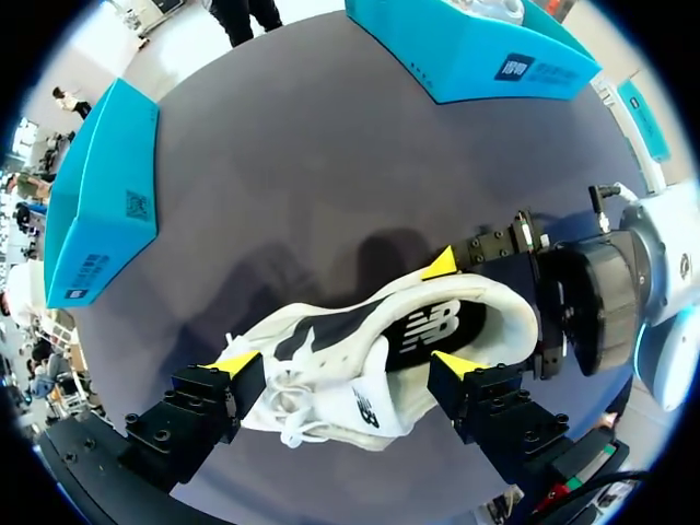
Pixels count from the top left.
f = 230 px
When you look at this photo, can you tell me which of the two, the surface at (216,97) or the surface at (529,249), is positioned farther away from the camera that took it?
the surface at (216,97)
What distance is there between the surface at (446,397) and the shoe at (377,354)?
4.2 centimetres
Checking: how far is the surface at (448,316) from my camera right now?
17.6 centimetres
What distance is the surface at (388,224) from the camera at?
21.9 centimetres
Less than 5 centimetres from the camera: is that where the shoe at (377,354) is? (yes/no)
no
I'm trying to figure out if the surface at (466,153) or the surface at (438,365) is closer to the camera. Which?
the surface at (438,365)
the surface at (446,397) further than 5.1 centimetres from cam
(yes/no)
yes
